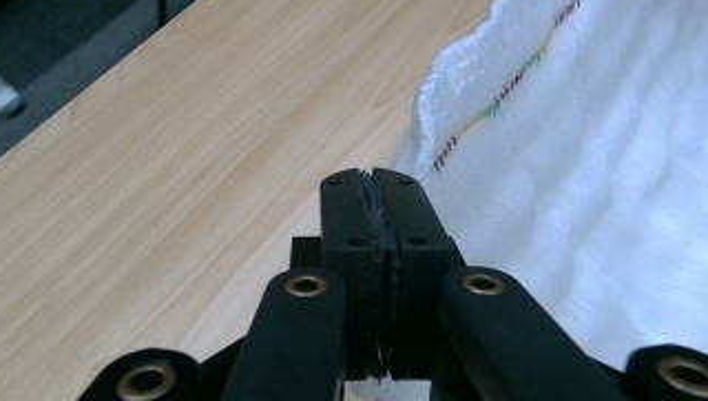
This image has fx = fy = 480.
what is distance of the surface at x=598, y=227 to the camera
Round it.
20 cm
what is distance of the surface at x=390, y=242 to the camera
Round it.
9 cm
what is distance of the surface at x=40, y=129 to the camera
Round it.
31 cm
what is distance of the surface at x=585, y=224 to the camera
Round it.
20 cm
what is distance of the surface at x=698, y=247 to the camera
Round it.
20 cm
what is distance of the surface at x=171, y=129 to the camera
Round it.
29 cm
